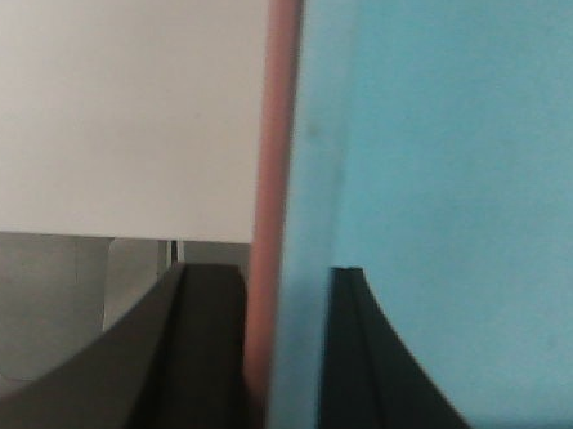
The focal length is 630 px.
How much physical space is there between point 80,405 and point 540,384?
16.5 centimetres

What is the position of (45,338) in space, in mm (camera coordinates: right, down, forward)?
(-376, 193, 996)

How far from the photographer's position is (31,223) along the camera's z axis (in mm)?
271

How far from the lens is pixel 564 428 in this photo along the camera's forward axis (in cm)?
20.4

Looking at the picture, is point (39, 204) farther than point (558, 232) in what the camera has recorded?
Yes

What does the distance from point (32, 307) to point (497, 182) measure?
92.8 centimetres

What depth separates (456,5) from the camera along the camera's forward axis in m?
0.200

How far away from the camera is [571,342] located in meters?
0.204

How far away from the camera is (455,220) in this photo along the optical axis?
208 millimetres

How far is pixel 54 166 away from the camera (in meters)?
0.266

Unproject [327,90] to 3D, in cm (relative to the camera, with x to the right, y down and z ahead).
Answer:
(0.9, -2.6, 13.2)

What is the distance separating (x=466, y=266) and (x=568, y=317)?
0.033m

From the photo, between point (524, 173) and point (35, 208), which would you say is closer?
point (524, 173)

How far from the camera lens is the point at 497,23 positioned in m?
0.197

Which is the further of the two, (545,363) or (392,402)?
(545,363)

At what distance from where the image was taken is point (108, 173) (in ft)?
0.882

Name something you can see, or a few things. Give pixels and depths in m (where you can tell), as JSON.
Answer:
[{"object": "white table", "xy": [52, 47], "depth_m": 0.253}, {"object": "pink tub", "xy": [276, 85]}]

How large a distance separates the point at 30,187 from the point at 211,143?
0.262 feet
